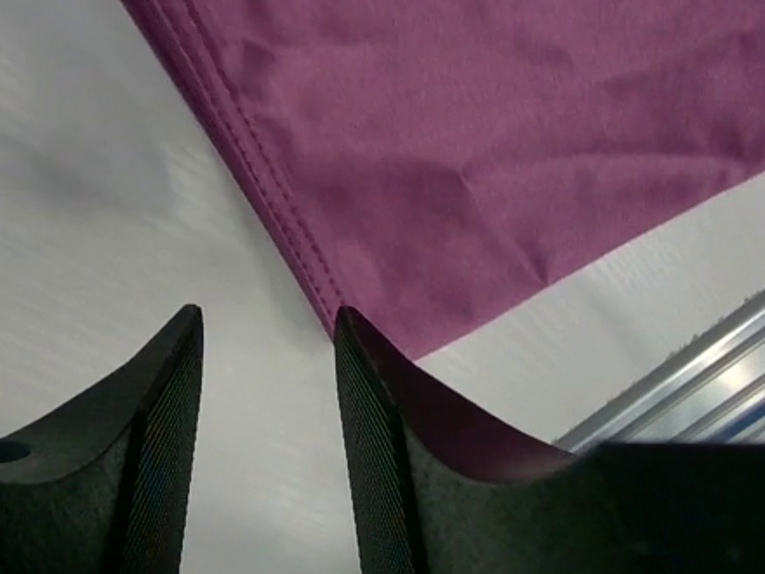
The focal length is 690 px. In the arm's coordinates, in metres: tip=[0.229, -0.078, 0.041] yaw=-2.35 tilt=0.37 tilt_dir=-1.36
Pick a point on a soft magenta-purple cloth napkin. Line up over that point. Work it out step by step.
Soft magenta-purple cloth napkin: at (472, 47)
Going straight down, the gripper lands at: (241, 245)
Offset right in the image ~ 0.053 m
Offset up in the image ~ 0.050 m
Image right, in the arm's axes = (cos(yaw), sin(yaw)) = (cos(-2.35), sin(-2.35)) = (-0.703, -0.711)
Image up, in the arm's axes = (-sin(yaw), cos(yaw)) = (0.711, -0.703)
Move = offset right * image right + offset up * image up = 0.053 * (-0.703, -0.711) + 0.050 * (0.711, -0.703) = (-0.002, -0.073) m
New position = tip + move = (0.229, -0.078) + (-0.002, -0.073) = (0.227, -0.151) m
Length of the move = sqrt((-0.002)**2 + (-0.073)**2) = 0.073 m
Lined up before moving (within 0.02 m)? 0.073 >= 0.02, so no
